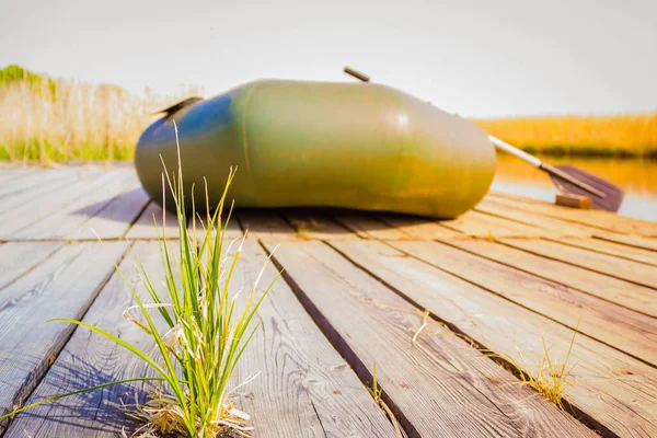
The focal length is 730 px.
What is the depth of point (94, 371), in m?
1.179
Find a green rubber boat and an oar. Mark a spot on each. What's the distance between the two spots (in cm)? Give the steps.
Green rubber boat: pixel (322, 149), depth ~ 197.6 cm
Oar: pixel (556, 172), depth ~ 293.6 cm
Gap in the image plane ~ 93.9 cm
Depth gap = 293.6 - 197.6 = 96.0 cm
Total distance = sqrt(gap in the image plane**2 + depth gap**2) = sqrt(93.9**2 + 96.0**2) = 134.3 cm
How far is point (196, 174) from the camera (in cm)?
205.7
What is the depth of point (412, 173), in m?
2.038
